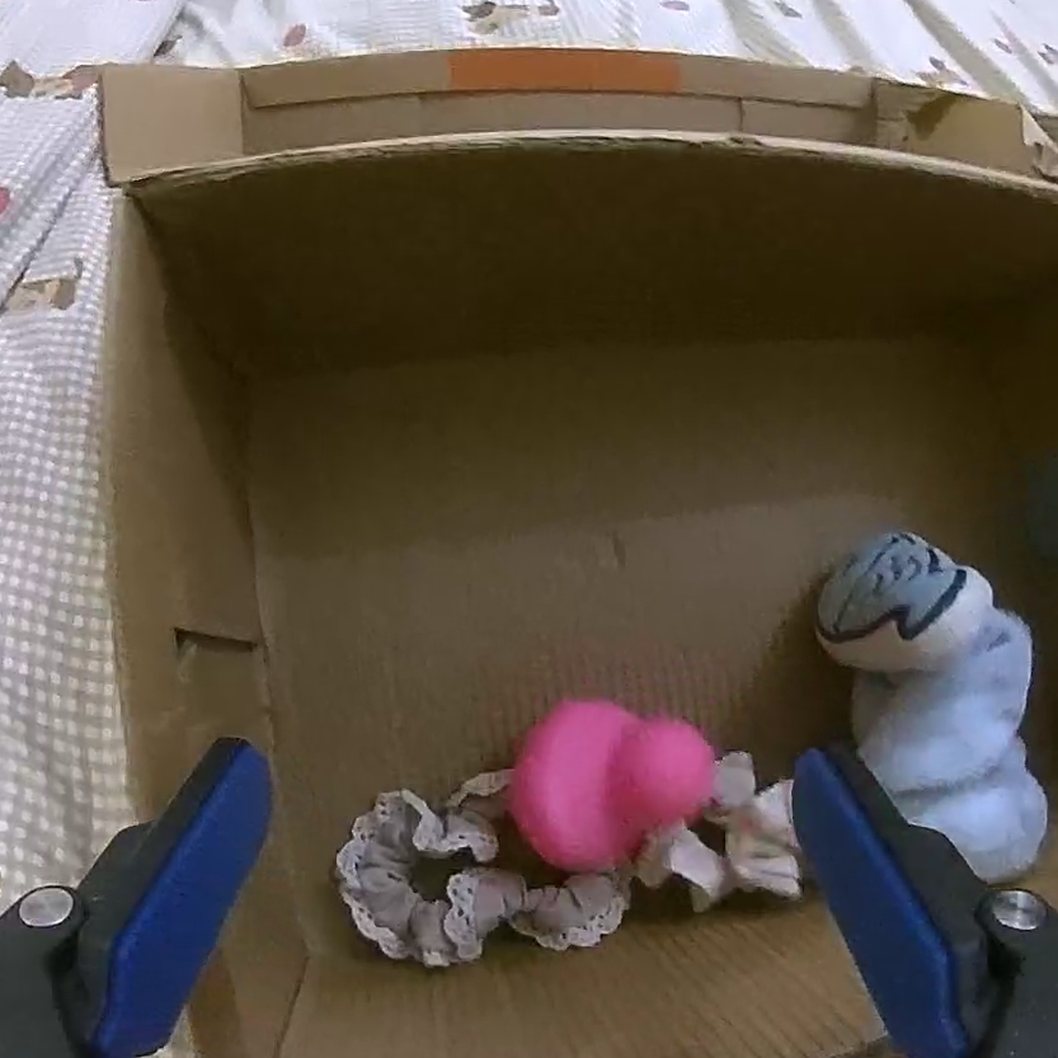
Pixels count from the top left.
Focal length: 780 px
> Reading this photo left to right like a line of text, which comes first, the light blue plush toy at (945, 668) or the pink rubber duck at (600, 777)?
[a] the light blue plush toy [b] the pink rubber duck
b
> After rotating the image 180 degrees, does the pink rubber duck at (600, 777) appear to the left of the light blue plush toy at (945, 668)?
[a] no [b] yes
a
